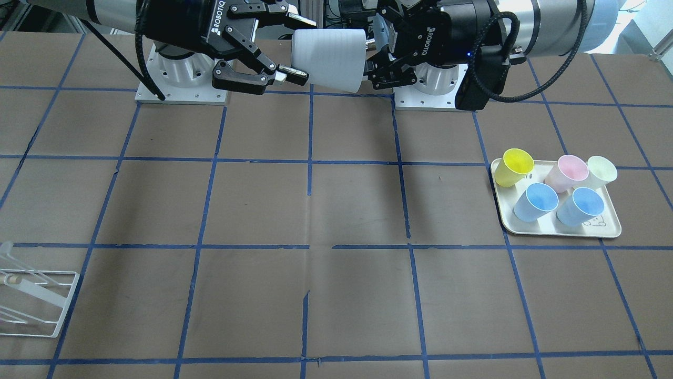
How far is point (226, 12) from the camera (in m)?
0.408
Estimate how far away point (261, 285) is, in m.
0.801
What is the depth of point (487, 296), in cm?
81.3
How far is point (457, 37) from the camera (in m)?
0.406
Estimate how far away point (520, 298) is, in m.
0.811
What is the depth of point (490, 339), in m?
0.769
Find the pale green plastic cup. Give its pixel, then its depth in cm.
(601, 172), 92.9 cm
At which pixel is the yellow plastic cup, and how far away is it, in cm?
(515, 165), 94.5 cm
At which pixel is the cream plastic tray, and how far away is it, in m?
(605, 222), 0.912 m
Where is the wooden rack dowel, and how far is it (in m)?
(9, 279), 0.613 m
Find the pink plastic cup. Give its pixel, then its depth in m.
(570, 170), 0.937 m
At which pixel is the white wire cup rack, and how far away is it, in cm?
(61, 289), 77.4 cm
